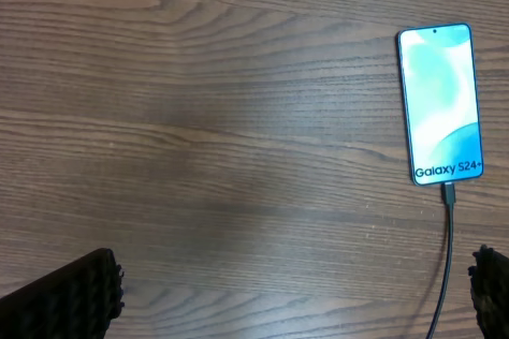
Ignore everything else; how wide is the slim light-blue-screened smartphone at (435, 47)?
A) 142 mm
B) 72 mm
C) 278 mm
B
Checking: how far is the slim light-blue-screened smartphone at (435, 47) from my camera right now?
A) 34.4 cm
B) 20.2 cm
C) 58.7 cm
A
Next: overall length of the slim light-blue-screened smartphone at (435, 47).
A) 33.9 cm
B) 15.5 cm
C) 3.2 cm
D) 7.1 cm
B
